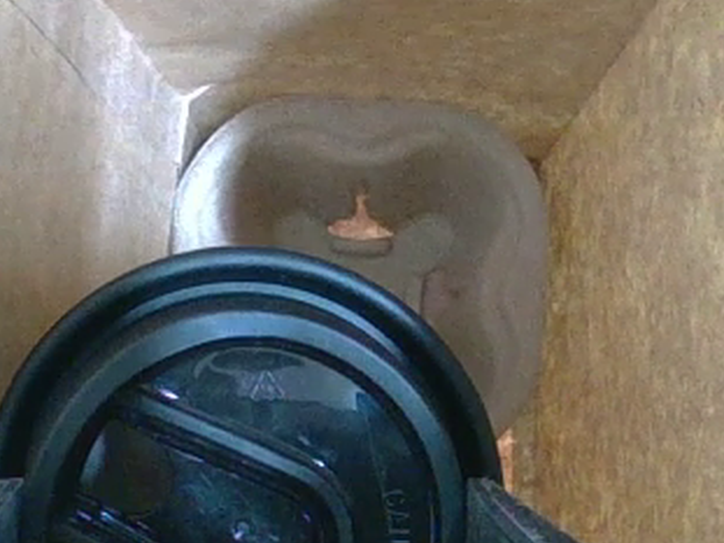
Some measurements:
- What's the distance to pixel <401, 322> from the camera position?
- 0.147 m
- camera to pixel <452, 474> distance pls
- 0.141 m
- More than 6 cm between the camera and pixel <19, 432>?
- Yes
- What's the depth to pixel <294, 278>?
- 0.147 m
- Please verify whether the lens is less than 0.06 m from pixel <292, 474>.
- No
